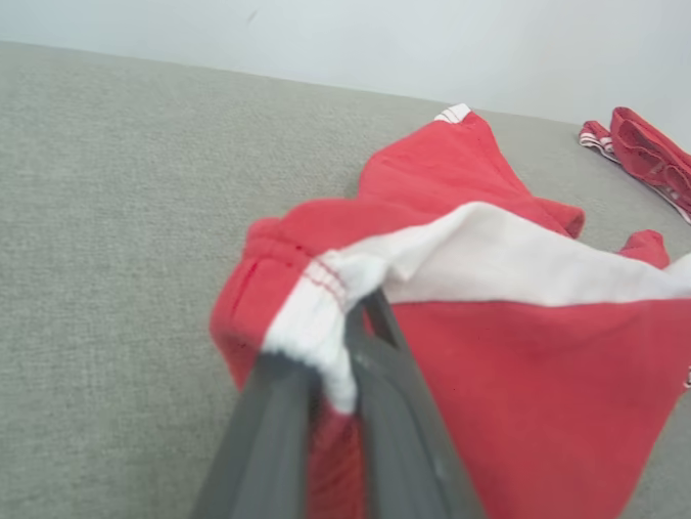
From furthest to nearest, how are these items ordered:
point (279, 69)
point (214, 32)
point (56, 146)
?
point (279, 69) → point (214, 32) → point (56, 146)

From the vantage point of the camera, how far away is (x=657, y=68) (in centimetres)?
82.6

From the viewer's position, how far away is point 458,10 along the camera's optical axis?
24.19 inches

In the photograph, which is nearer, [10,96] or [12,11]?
[10,96]

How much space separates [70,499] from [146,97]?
0.23m

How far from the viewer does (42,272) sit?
16.8cm

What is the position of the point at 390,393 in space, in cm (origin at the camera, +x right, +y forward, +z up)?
(0.6, 7.1, -1.9)

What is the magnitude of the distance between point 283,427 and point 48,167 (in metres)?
0.20

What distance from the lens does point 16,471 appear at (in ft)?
0.42

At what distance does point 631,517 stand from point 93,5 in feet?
1.83

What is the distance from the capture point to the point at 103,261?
181mm

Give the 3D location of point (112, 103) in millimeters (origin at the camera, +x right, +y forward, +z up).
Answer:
(-132, 268, 88)

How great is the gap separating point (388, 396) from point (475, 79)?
0.71 m

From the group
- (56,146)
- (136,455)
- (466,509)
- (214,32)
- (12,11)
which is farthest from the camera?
(214,32)

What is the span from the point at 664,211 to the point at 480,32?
0.35m

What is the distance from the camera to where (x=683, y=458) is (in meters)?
0.23

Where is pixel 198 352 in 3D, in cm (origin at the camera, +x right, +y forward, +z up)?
(-5.0, 16.9, -3.2)

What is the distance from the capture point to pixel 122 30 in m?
0.48

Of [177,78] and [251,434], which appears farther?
[177,78]

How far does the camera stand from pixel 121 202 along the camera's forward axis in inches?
8.10

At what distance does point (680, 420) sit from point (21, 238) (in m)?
0.29

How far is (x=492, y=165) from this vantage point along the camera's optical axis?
32.6cm
